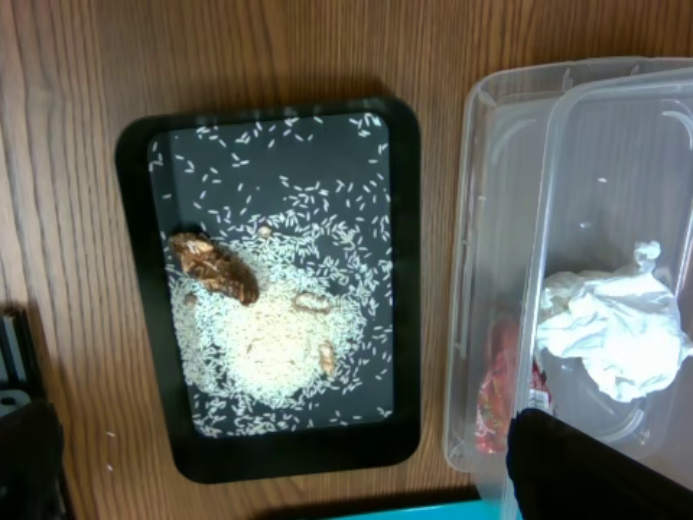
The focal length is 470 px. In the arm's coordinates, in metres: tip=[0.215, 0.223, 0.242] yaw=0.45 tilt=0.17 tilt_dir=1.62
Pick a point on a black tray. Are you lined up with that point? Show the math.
Black tray: pixel (374, 442)
Going straight down, the gripper lands at: (264, 205)
Error right in the image ≈ 0.093 m
Error up in the image ≈ -0.201 m
Image right, in the arm's axes = (cos(yaw), sin(yaw)) = (cos(0.45), sin(0.45)) = (0.900, 0.435)
Image up, in the arm's axes = (-sin(yaw), cos(yaw)) = (-0.435, 0.900)
Move = error right × image right + error up × image up = 0.093 × (0.900, 0.435) + (-0.201) × (-0.435, 0.900) = (0.171, -0.140) m
Goal = tip + move = (0.215, 0.223) + (0.171, -0.140) = (0.386, 0.083) m
Length of the move = √(0.171² + (-0.140)²) = 0.221 m
Lined up (within 0.02 m)? 0.221 ≥ 0.02, so no
